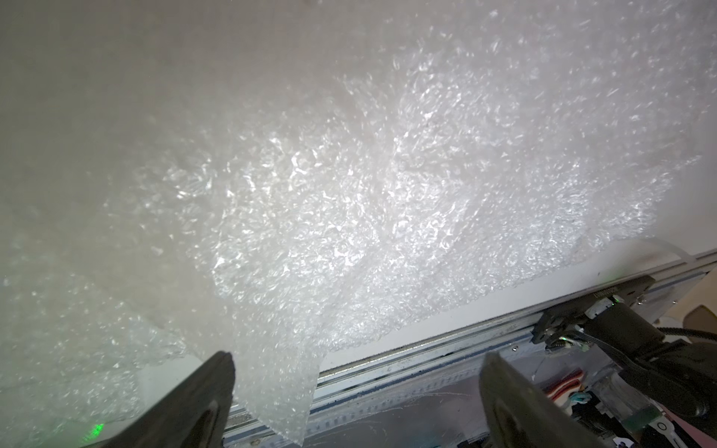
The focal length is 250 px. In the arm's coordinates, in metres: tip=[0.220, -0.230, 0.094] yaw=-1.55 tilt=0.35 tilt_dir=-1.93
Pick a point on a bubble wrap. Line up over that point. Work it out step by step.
Bubble wrap: pixel (292, 173)
Where the gripper would land: (316, 236)
Error right in the picture ~ -0.009 m
Error up in the picture ~ 0.041 m
Picture right, in the arm's axes = (cos(yaw), sin(yaw)) = (cos(-1.55), sin(-1.55)) = (0.021, -1.000)
Picture up, in the arm's axes = (-sin(yaw), cos(yaw)) = (1.000, 0.021)
Move = error right * picture right + error up * picture up = -0.009 * (0.021, -1.000) + 0.041 * (1.000, 0.021) = (0.041, 0.010) m
Goal = tip + move = (0.220, -0.230) + (0.041, 0.010) = (0.261, -0.220) m
Length of the move = sqrt(0.041**2 + 0.010**2) = 0.042 m
Lined up before the move (within 0.02 m)? 0.042 >= 0.02, so no
